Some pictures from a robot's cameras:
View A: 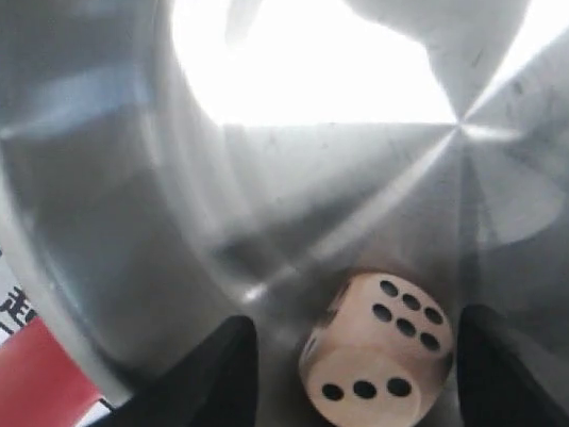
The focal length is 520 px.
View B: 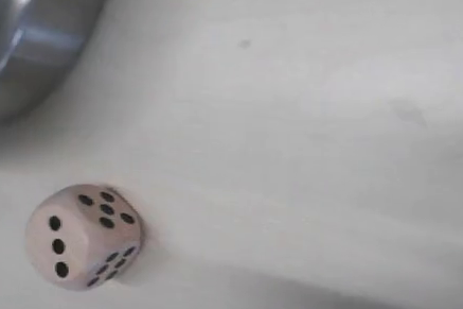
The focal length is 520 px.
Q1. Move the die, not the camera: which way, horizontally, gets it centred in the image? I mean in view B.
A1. Right.

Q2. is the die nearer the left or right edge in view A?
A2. Right.

